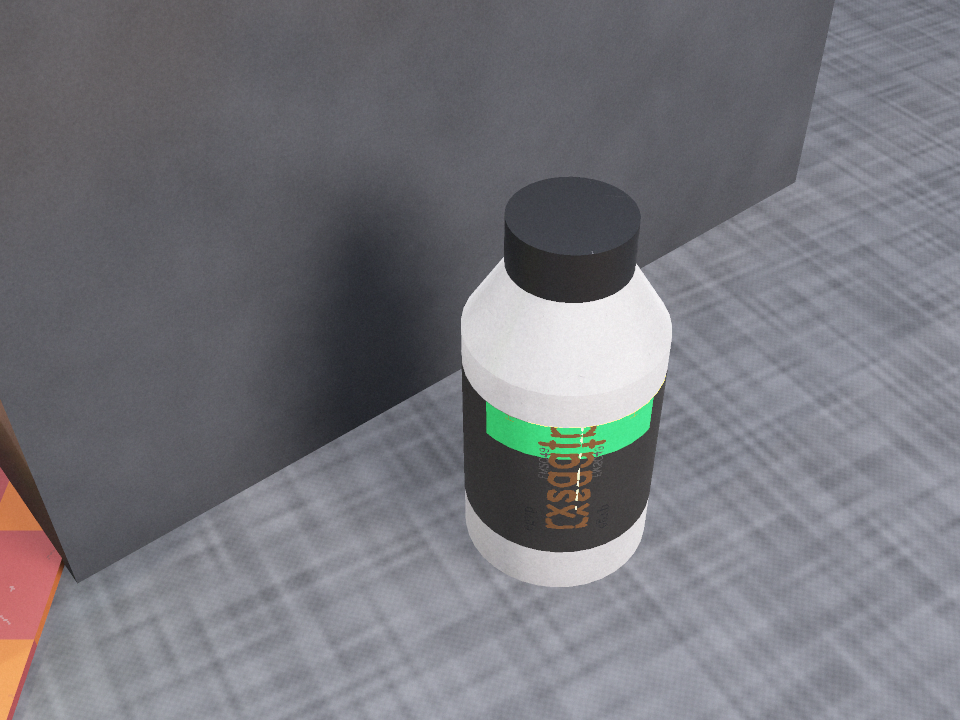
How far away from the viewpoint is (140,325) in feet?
0.870

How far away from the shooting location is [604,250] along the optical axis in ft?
0.771

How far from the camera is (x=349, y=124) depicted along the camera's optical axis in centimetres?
27.4

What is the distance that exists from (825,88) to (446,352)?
0.809 feet

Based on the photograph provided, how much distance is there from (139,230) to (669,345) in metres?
0.124

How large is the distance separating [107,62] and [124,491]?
117mm

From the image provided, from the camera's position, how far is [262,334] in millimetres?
293

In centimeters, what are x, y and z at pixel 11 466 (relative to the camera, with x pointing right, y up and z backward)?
(-12.6, -2.9, -29.8)

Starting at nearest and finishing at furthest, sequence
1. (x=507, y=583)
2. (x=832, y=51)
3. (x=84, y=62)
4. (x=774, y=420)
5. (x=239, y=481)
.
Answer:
(x=84, y=62) → (x=507, y=583) → (x=239, y=481) → (x=774, y=420) → (x=832, y=51)

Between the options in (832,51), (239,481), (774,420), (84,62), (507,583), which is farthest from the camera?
(832,51)

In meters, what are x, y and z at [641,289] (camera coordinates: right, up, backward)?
(0.037, 0.016, -0.253)

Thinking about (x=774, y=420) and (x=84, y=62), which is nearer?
(x=84, y=62)

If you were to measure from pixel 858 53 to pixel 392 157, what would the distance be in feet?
1.029

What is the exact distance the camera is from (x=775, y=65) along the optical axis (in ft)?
1.259

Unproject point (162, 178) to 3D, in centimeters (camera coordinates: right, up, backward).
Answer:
(-7.1, 4.0, -24.7)

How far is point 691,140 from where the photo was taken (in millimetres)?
375

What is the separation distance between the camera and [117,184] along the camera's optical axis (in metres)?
0.241

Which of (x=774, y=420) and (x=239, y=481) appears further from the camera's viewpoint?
(x=774, y=420)

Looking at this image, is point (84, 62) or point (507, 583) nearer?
point (84, 62)

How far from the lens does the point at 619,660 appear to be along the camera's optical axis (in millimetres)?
279

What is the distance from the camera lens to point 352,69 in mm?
266

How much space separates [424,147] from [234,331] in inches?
2.74

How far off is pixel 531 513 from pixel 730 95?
6.96 inches
